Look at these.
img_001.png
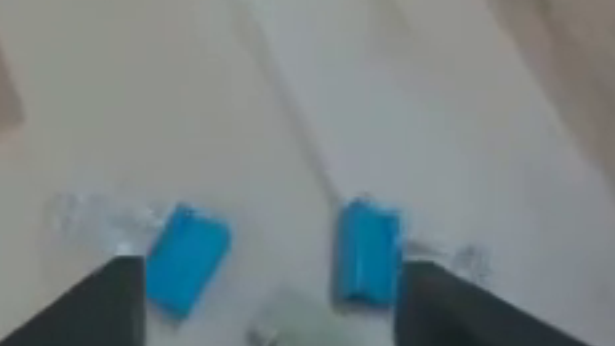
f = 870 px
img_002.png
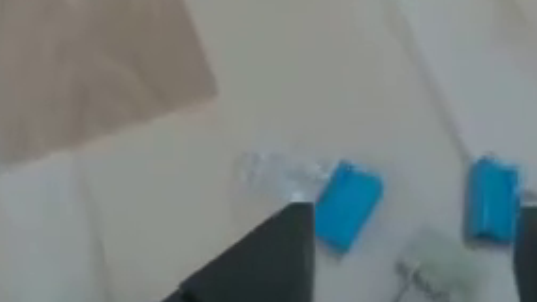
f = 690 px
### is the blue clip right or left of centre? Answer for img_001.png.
left

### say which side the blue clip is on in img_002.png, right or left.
right

